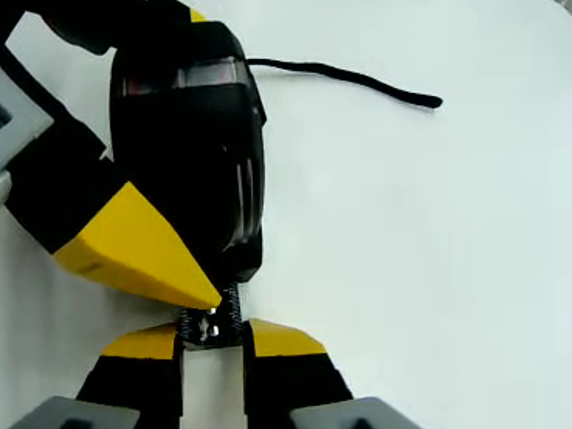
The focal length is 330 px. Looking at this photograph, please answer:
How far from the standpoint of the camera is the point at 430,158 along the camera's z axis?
7.34 inches

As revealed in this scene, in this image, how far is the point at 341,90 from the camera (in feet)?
0.659

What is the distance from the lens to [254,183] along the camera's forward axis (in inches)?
3.59

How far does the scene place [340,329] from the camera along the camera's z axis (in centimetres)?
13.8

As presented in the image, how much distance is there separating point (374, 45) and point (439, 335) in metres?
0.209

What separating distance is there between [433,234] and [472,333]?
58 mm

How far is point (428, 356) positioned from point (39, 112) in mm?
176

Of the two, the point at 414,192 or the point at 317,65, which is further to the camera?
the point at 317,65

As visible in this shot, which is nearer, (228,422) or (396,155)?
(228,422)

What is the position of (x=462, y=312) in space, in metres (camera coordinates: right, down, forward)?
(0.093, 0.052, 0.148)

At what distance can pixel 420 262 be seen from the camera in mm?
157

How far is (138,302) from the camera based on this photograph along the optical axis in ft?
0.425

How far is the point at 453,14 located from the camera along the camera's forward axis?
0.951 feet

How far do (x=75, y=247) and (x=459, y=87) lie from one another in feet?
0.889

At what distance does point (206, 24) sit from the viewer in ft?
0.301

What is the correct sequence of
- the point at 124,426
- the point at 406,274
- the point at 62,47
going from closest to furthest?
the point at 124,426 → the point at 406,274 → the point at 62,47

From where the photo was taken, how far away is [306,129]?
0.597 ft

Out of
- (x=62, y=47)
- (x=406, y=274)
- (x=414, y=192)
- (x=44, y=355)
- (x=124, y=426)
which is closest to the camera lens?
(x=124, y=426)

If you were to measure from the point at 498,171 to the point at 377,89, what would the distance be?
10.4 cm

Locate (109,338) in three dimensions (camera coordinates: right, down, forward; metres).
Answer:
(-0.073, 0.057, 0.120)

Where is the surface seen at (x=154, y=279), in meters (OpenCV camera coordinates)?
(-0.032, 0.017, 0.077)

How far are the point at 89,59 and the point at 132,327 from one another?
193mm

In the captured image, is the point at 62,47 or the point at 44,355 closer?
the point at 44,355
